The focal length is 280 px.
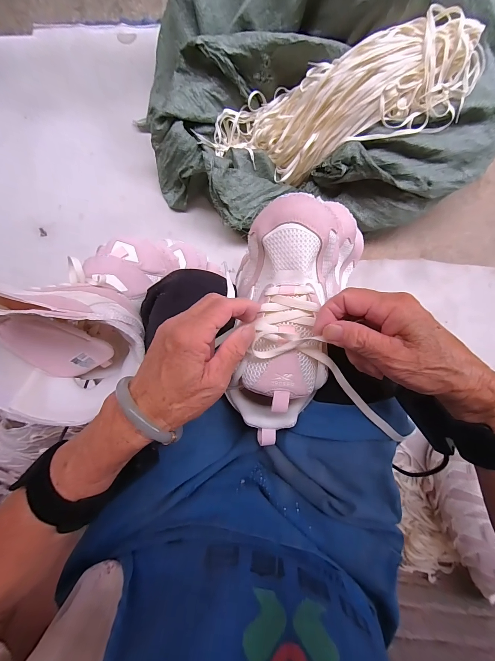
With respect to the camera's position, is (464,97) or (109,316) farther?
(464,97)

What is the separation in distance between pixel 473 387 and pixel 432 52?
25.31 inches

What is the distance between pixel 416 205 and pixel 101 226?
80.2cm

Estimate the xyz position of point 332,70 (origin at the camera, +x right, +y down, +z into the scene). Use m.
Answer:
(0.172, -0.528, 0.552)

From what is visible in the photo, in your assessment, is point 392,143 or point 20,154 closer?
point 392,143

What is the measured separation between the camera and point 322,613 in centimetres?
21.7

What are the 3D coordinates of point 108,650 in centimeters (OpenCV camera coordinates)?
(-9.1, 20.9, 18.8)

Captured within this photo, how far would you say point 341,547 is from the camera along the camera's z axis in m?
0.297

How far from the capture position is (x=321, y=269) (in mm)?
290

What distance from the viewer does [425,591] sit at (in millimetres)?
703

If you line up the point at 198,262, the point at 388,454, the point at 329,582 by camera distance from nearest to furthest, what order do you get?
the point at 329,582 < the point at 388,454 < the point at 198,262

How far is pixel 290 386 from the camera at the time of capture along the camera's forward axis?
0.263 m

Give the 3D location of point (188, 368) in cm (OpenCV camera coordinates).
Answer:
(-4.2, 2.7, 20.2)

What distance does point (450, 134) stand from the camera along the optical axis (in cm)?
56.8

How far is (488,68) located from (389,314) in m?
0.727

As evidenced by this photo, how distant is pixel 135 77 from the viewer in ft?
2.362

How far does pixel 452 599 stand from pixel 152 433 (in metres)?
0.935

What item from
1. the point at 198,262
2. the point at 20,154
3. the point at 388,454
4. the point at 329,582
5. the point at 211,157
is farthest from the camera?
the point at 20,154

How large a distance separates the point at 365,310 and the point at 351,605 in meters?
0.255

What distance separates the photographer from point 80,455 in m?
0.206

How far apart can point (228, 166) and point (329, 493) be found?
64.0 centimetres

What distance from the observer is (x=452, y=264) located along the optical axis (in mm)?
744

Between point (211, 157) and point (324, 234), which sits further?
point (211, 157)
